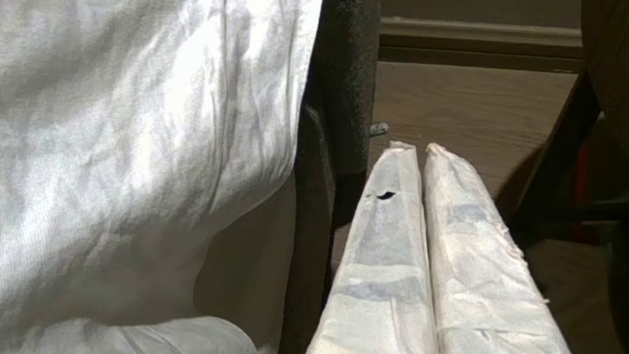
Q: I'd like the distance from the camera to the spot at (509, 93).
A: 902 millimeters
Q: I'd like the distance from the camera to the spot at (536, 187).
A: 677 millimeters
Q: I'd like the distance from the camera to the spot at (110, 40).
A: 185 millimeters
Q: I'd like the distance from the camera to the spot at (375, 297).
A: 88 millimeters
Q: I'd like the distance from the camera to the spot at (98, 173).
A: 171 millimeters
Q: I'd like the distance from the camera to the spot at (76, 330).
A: 172 millimeters
